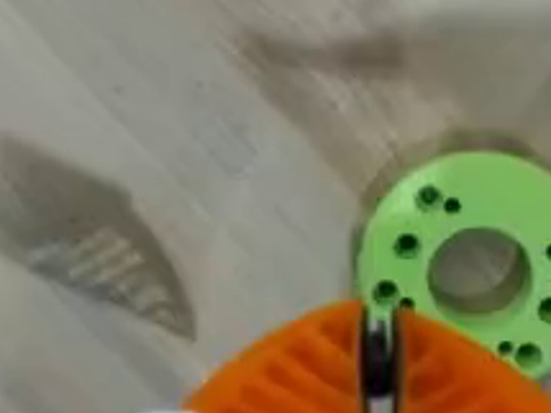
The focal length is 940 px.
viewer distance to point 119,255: 37.1 cm
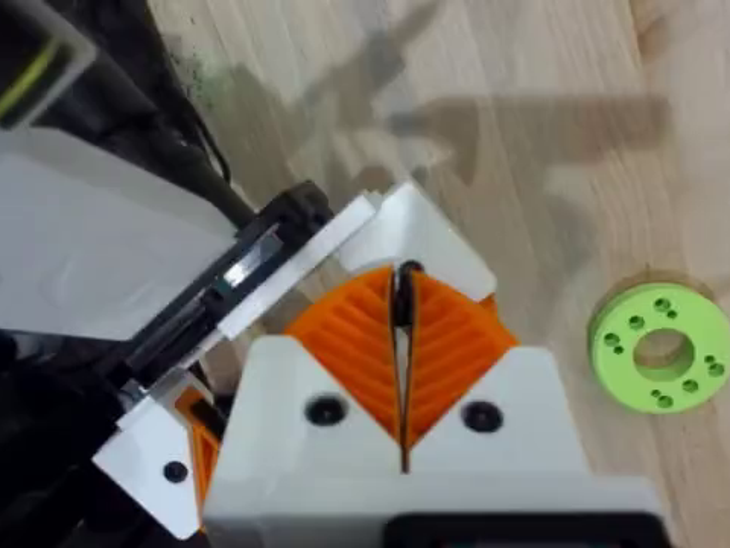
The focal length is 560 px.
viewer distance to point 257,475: 10.8 cm
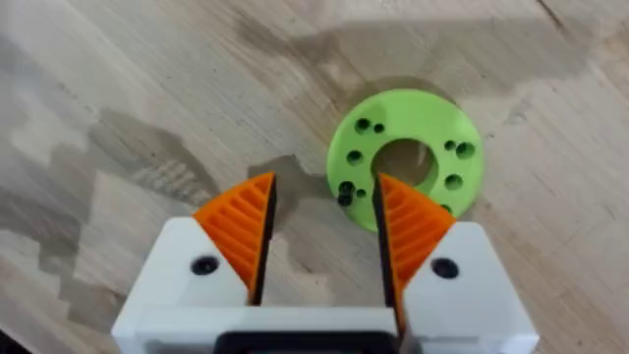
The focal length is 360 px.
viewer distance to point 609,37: 19.3 cm
